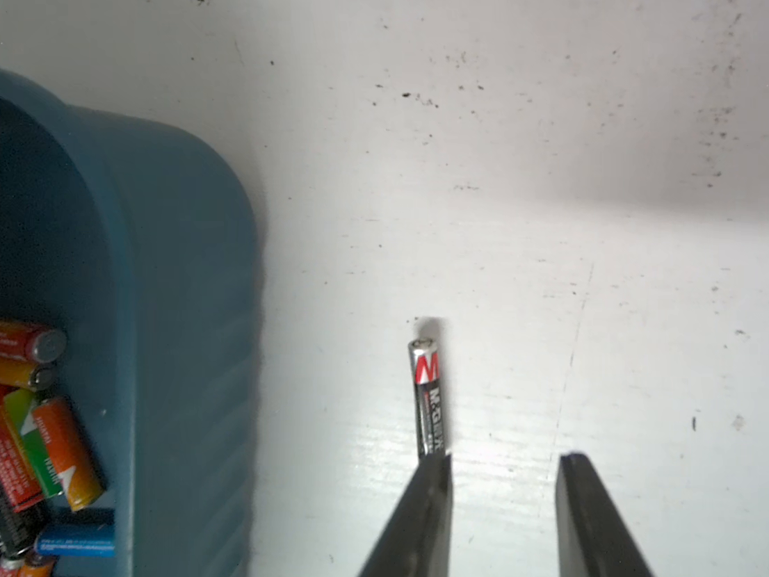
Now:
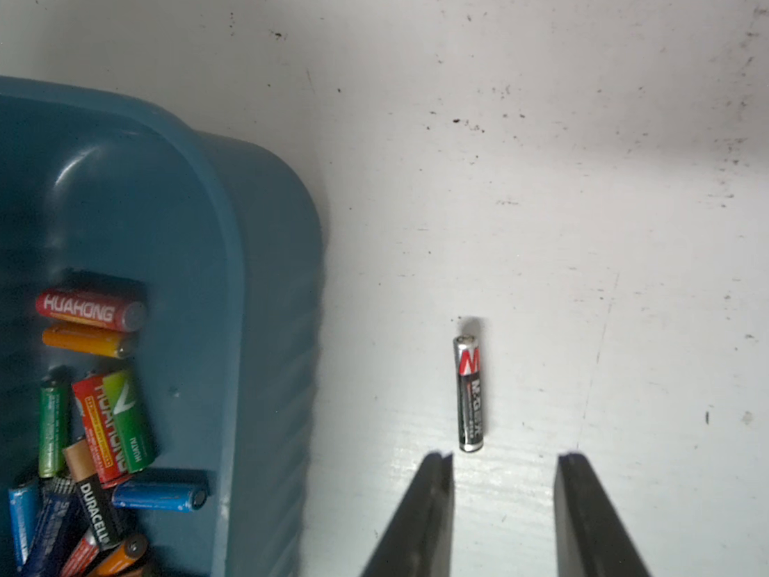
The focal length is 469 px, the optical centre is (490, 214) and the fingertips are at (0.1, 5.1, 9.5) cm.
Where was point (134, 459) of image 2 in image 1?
[49, 482]
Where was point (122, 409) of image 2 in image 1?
[29, 429]
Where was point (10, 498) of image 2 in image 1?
out of view
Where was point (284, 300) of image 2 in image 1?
[205, 301]
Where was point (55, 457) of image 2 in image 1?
out of view
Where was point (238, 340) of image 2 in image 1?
[133, 341]
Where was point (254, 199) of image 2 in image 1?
[151, 188]
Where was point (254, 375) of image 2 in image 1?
[165, 383]
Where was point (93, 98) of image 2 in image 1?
out of view
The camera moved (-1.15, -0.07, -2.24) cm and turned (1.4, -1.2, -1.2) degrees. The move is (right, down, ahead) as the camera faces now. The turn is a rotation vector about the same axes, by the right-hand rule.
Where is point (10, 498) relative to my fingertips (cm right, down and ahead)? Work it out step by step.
In image 1: out of view, so can't triangulate
Depth by eye ≈ 21.8 cm
Right of the camera ≈ -22.4 cm
Down from the camera ≈ 12.4 cm
Offset = (right, down, depth) - fingertips = (-22.4, 12.4, 21.8) - (0.1, 5.1, 9.5) = (-22.5, 7.3, 12.3) cm
Would the fingertips close on that exact spot? no
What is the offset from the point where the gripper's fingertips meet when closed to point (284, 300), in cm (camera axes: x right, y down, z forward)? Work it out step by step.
In image 1: (205, 301)
Lens distortion: small
With the camera's turn undone = (205, 301) rotated by (-1.4, 1.2, 1.2) degrees = (215, 306)
Parallax in x = 215 - 284 = -69 px
Pixels from centre = 215 - 490 = -275 px
Depth = (focal length * move right - pixels from centre * move ahead) / parallax = (469 * (-1.15) - (-275) * (-2.24)) / (-69) = (-539.35 - 616) / (-69) = -1155.35 / (-69) = 16.7 cm
Right of the camera ≈ -7.4 cm
Down from the camera ≈ 2.9 cm
Offset = (right, down, depth) - fingertips = (-7.4, 2.9, 16.7) - (0.1, 5.1, 9.5) = (-7.5, -2.2, 7.2) cm
Would the fingertips close on that exact spot? no
